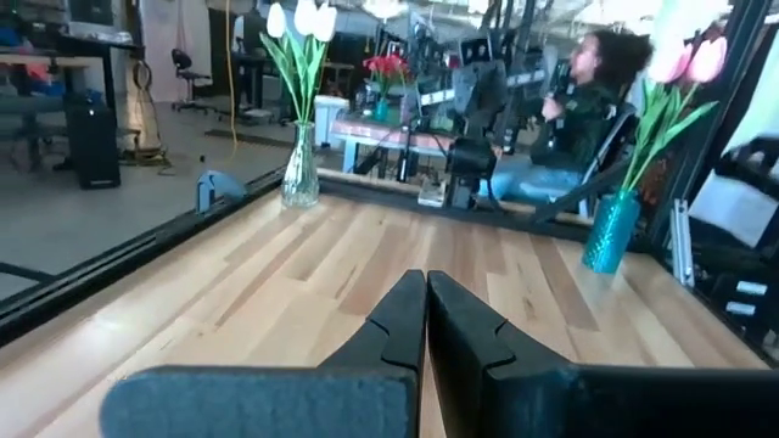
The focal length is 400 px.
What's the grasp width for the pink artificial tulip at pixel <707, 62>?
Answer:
0.03 meters
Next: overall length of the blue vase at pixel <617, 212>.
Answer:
0.13 meters
